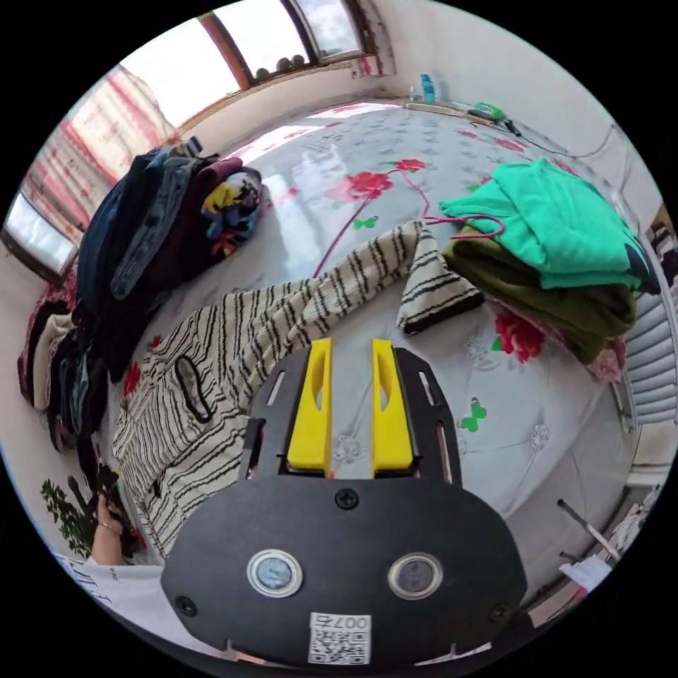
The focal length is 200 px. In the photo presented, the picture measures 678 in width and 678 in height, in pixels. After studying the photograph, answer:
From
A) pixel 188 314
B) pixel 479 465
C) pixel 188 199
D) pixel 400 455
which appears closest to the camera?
pixel 400 455

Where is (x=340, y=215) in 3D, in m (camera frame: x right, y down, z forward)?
(0.004, -0.255, 0.341)

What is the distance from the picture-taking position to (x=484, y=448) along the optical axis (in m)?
0.179

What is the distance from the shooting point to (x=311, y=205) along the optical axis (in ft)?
1.231

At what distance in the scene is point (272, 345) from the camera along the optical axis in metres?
0.271

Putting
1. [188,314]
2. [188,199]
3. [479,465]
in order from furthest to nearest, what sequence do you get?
[188,314], [188,199], [479,465]

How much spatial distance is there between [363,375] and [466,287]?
0.169m

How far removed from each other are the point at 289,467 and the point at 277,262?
1.172 ft

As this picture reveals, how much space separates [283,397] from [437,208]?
396 millimetres

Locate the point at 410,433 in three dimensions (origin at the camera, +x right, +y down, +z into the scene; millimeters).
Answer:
(27, 33, 66)

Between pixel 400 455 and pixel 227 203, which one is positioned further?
pixel 227 203

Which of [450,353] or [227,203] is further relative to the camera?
[227,203]

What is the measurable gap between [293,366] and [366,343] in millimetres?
170

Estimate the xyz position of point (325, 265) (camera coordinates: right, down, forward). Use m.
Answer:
(-0.021, -0.130, 0.310)

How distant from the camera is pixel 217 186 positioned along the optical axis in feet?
0.926

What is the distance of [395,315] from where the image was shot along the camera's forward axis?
0.255 meters

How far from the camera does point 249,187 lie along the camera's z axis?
1.097ft

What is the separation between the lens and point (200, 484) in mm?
235

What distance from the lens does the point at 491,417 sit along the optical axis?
188 mm

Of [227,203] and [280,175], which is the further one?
[280,175]

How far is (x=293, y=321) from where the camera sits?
0.273 meters

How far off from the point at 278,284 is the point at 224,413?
230mm

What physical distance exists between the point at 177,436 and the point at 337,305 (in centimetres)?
34.9
